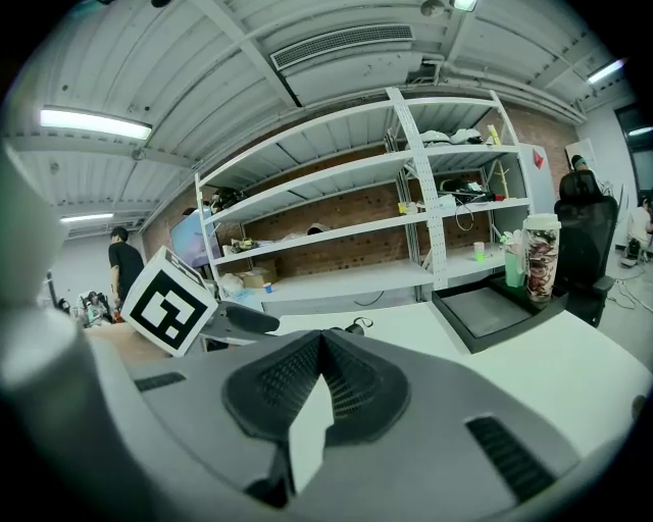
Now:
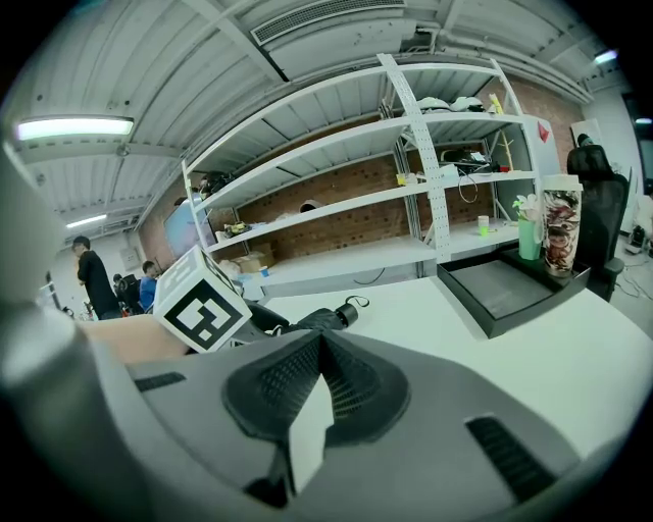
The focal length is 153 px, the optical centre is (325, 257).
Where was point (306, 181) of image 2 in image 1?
[313, 204]
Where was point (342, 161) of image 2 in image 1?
[347, 187]
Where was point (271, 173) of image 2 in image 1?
[281, 195]
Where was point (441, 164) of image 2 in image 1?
[440, 194]
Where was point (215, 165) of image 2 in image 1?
[228, 182]
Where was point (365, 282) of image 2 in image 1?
[365, 304]
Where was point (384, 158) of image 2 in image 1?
[387, 186]
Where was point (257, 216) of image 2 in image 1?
[264, 234]
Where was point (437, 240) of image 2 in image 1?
[434, 265]
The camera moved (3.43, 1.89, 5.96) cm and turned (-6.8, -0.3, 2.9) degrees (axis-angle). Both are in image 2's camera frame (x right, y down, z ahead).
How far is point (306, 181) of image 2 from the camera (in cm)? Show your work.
In image 1: (313, 204)
Lens distortion: small
With the camera's turn undone = (313, 204) rotated by (6.8, 0.3, -2.9) degrees = (310, 183)
Disparity in x = 310 - 306 = 4 px, too small to triangulate
Depth by eye ≈ 152.9 cm
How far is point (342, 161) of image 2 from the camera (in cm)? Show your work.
In image 1: (347, 187)
Lens distortion: too large to triangulate
Depth by eye ≈ 130.2 cm
